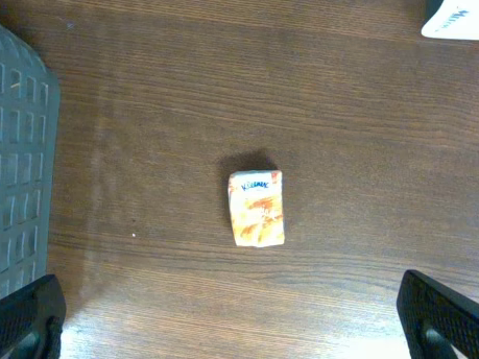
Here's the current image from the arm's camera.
- left or right of the jaws: the white barcode scanner
Options: right | left
- right
- How far forward, along the gripper's axis, is the white barcode scanner from the tips of the jaws?
Options: 10.5 inches | 14.7 inches
- 10.5 inches
- Determine, in the wrist camera frame, whether the TCP must shift up or down to point straight at the white barcode scanner.
Options: down | up
- up
